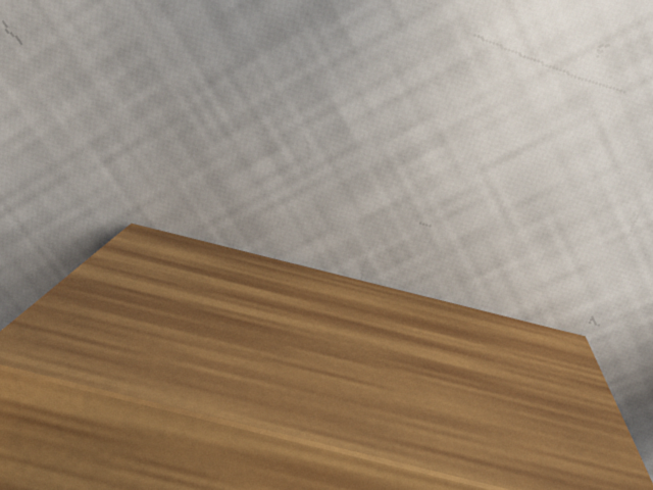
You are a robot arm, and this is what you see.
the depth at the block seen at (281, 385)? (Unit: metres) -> Roughly 0.067 m from the viewpoint.
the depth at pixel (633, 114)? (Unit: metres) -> Roughly 0.079 m from the viewpoint.
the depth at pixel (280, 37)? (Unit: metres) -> Roughly 0.082 m from the viewpoint.
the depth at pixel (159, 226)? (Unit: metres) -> Roughly 0.095 m from the viewpoint.
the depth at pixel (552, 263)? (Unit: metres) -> Roughly 0.088 m from the viewpoint.
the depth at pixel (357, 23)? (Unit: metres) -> Roughly 0.080 m from the viewpoint.
